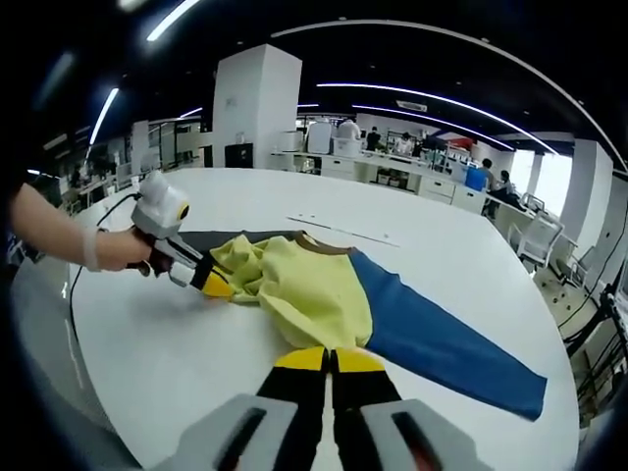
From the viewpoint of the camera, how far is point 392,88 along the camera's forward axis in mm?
3482

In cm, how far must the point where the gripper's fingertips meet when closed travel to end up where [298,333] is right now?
6.9

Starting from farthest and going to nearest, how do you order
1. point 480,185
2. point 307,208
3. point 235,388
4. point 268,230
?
point 480,185
point 307,208
point 268,230
point 235,388

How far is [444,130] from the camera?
451.4 centimetres

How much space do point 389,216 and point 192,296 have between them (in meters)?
0.550

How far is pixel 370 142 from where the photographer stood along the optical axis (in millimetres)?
4832

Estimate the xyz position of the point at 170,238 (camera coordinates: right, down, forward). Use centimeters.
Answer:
(-21.4, -1.6, 22.5)

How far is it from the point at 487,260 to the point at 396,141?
221.28 inches

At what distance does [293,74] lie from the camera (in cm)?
239.7

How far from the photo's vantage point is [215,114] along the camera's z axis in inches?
93.05

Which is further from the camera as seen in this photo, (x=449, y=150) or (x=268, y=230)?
(x=449, y=150)

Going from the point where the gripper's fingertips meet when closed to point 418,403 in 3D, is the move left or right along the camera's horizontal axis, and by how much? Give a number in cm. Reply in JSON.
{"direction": "right", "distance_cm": 2.1}

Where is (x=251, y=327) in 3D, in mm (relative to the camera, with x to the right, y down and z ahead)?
(-94, 97, 237)

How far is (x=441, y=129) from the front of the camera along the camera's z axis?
4.554 m

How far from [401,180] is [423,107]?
2.514 m

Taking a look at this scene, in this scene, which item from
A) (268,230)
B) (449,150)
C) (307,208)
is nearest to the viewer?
(268,230)

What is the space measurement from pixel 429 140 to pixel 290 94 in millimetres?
4020

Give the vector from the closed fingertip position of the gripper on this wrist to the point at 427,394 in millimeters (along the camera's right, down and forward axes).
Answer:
(100, 103, 38)

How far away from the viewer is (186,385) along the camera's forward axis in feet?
0.494

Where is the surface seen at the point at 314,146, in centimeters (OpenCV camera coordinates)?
(-13.8, -126.2, 228.1)

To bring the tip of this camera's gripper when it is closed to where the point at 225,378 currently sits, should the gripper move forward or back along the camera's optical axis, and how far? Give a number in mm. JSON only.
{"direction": "forward", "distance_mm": 44}

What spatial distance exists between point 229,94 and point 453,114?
5553 millimetres

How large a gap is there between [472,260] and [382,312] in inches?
13.02

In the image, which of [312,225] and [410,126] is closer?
[312,225]

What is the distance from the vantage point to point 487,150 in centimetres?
392.1

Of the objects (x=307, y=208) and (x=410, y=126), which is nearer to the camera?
(x=307, y=208)

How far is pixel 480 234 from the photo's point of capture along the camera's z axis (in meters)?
0.585
